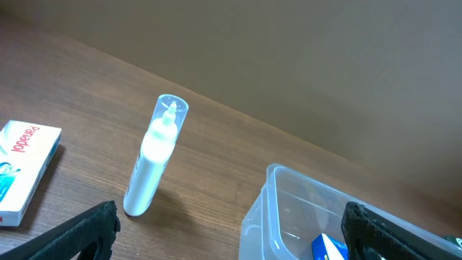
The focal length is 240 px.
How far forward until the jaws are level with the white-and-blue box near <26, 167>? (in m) About 0.112 metres
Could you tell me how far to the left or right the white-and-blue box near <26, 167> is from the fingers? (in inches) Left 7.7 inches
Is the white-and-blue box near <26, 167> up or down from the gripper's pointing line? Down
